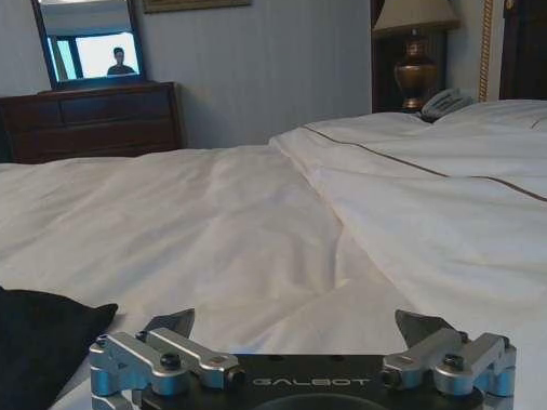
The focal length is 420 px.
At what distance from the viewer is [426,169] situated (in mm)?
607

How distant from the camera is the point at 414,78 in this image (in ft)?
7.305

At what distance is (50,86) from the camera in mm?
3187

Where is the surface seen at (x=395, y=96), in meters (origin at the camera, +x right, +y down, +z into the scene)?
(0.952, -0.845, 3.336)

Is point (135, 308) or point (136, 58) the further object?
point (136, 58)

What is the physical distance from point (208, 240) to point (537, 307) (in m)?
0.435

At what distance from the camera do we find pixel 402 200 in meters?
0.524

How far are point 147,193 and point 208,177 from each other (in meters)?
0.172

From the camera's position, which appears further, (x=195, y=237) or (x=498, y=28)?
(x=498, y=28)

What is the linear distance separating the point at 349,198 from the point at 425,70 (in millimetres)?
1789

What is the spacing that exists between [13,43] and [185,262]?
3.339m

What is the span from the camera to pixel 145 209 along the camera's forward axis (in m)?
0.799

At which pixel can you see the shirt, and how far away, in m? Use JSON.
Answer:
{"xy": [0, 359], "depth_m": 0.375}

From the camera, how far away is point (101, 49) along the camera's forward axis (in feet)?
10.440

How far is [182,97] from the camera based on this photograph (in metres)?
3.373

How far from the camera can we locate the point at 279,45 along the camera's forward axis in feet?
11.056

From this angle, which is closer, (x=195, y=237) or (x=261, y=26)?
(x=195, y=237)

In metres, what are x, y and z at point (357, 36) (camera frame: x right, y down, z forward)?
(0.671, -1.350, 3.428)
